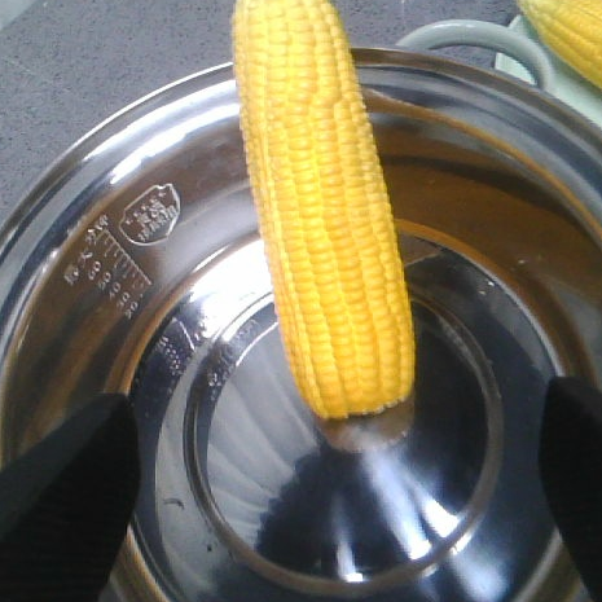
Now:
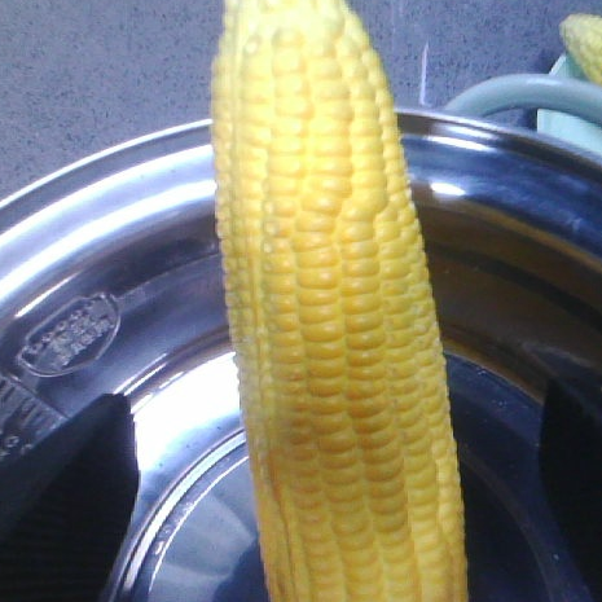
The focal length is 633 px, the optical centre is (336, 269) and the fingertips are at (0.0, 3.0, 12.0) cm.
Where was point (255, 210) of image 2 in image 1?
[261, 105]
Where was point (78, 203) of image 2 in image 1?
[151, 122]
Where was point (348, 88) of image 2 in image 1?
[312, 25]
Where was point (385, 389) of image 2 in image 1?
[346, 213]
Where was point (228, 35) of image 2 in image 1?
out of view
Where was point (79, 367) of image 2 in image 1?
[157, 242]
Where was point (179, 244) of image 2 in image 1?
[217, 149]
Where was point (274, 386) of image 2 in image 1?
[280, 216]
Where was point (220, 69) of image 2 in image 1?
[235, 20]
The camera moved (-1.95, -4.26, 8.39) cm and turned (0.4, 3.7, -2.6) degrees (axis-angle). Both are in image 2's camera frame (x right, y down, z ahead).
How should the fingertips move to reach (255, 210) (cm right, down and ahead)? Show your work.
Match in image 1: (261, 105)
Lens distortion: small
Without the rotation = (261, 105) rotated by (-0.4, -3.7, 2.6) degrees = (227, 104)
Shift in y = 104 - 210 = -106 px
Pixels from centre = 104 - 269 = -165 px
Depth = (focal length · move down - pixels from centre · move ahead) / shift = (633 · (-4.26) - (-165) · 8.39) / (-106) = (-2696.58 - (-1384.35)) / (-106) = -1312.23 / (-106) = 12.4 cm
Right of the camera = (x - centre x) · depth / focal length = (255 - 336) · 12.4 / 633 = -1.6 cm
Down from the camera = (y - centre y) · depth / focal length = (210 - 269) · 12.4 / 633 = -1.2 cm
Offset = (right, down, depth) - fingertips = (-1.6, -1.2, 12.4) - (0.0, 3.0, 12.0) = (-1.6, -4.2, 0.4) cm
Between the fingers? no
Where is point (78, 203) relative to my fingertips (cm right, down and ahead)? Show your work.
Match in image 1: (151, 122)
Lens distortion: small
Without the rotation = (151, 122) rotated by (-0.4, -3.7, 2.6) degrees = (113, 114)
Shift in y = 114 - 203 = -89 px
Pixels from centre = 114 - 269 = -155 px
Depth = (focal length · move down - pixels from centre · move ahead) / shift = (633 · (-4.26) - (-155) · 8.39) / (-89) = (-2696.58 - (-1300.45)) / (-89) = -1396.13 / (-89) = 15.7 cm
Right of the camera = (x - centre x) · depth / focal length = (78 - 336) · 15.7 / 633 = -6.4 cm
Down from the camera = (y - centre y) · depth / focal length = (203 - 269) · 15.7 / 633 = -1.6 cm
Offset = (right, down, depth) - fingertips = (-6.4, -1.6, 15.7) - (0.0, 3.0, 12.0) = (-6.4, -4.6, 3.7) cm
Between the fingers? no
